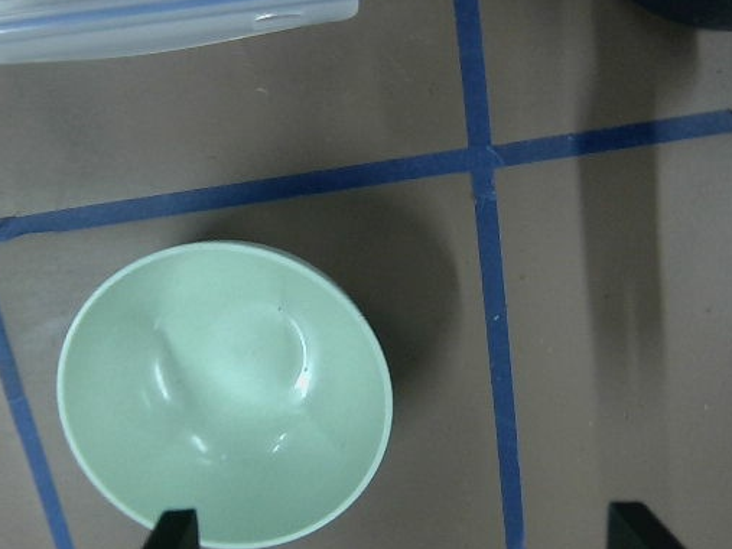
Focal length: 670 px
The depth of the surface at 70,124 is 0.291 metres.
The direct distance between the surface at 474,471 and the surface at 212,169 works out to 0.194 metres.
The direct distance between the surface at 254,189 and the surface at 641,471 works out to 0.233 metres.
